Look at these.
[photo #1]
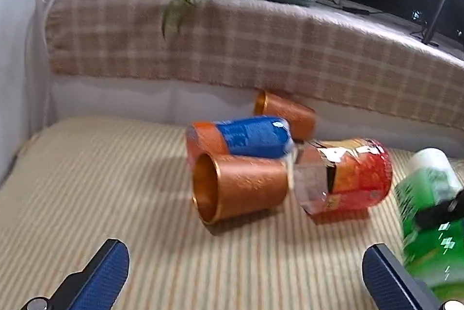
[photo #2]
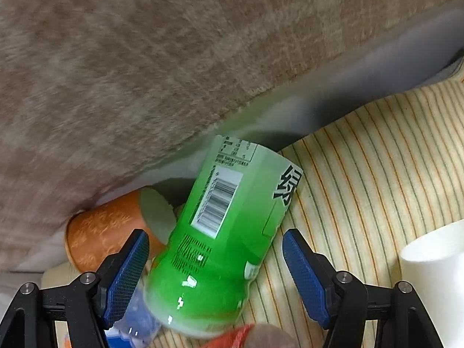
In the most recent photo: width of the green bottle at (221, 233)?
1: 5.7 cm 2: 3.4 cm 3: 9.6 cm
1
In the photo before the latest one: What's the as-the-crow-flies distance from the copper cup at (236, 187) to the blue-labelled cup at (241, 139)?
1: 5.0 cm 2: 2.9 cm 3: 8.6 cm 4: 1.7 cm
3
